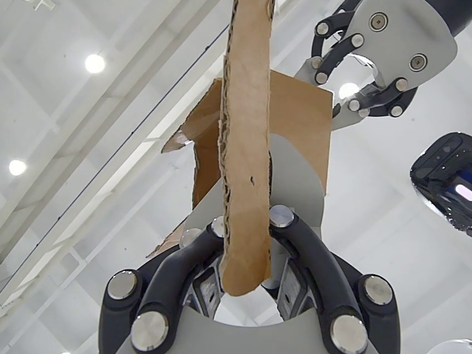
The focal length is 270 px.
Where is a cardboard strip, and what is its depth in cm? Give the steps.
Pixel: (245, 88)
Opposite edges: (220, 122), (268, 123)
Apparent span = sqrt((268 - 220)^2 + (123 - 122)^2) = 48 px
Physical span: about 1.6 cm
Distance = focal length * physical span / apparent span = 270 * 1.6 / 48 = 9.0 cm
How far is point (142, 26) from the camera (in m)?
3.579
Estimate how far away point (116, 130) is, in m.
4.251
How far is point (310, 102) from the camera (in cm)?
17.7
